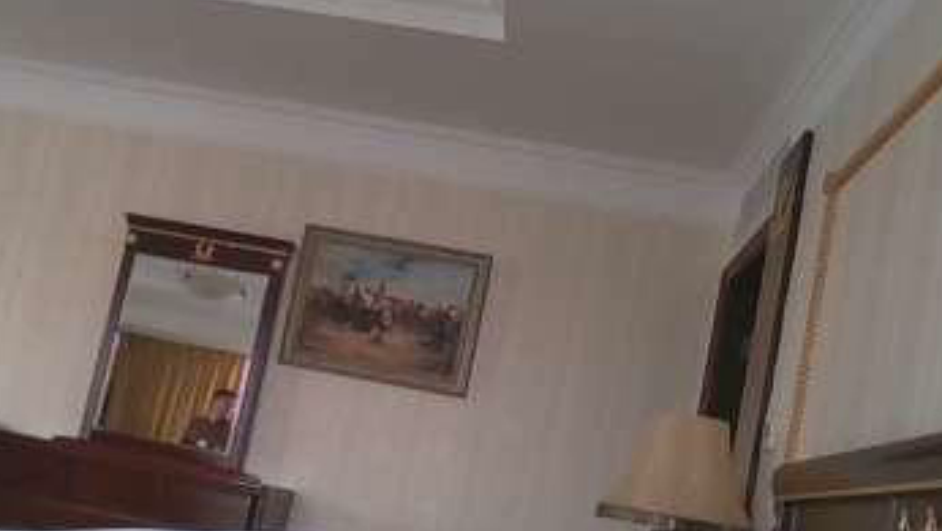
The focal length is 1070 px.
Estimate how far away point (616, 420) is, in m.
4.304
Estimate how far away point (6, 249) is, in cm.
465.2
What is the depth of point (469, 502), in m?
4.314
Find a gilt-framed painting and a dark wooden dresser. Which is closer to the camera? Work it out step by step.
Gilt-framed painting: at (387, 309), depth ≈ 444.9 cm
Dark wooden dresser: at (28, 480), depth ≈ 401.4 cm
Compare the depths: 401.4 < 444.9
Closer to the camera: dark wooden dresser
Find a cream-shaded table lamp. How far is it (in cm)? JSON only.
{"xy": [676, 488], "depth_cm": 289.2}
